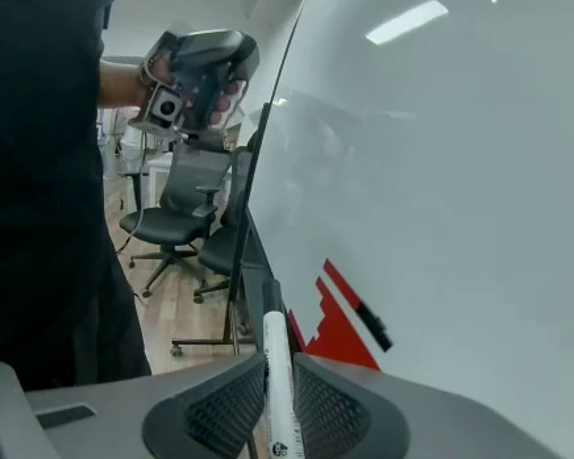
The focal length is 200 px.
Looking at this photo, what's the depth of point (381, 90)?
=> roughly 16.9 cm
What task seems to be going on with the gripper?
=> Handling a marker by a whiteboard
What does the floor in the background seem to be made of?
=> Light wood or wood-look laminate
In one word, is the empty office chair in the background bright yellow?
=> No
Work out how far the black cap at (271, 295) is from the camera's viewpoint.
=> roughly 13.3 cm
